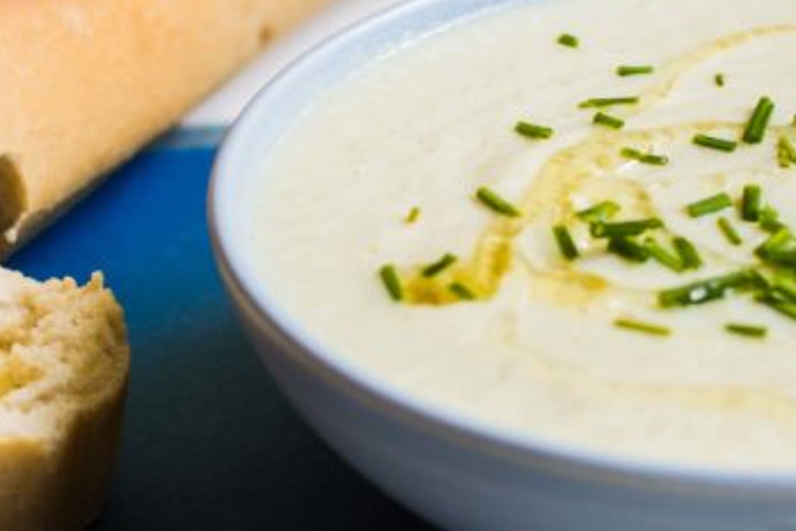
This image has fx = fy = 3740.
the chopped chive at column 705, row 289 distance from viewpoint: 22.1 in
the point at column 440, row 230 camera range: 23.1 in
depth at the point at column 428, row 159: 23.9 in
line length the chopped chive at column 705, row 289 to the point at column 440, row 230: 1.9 in
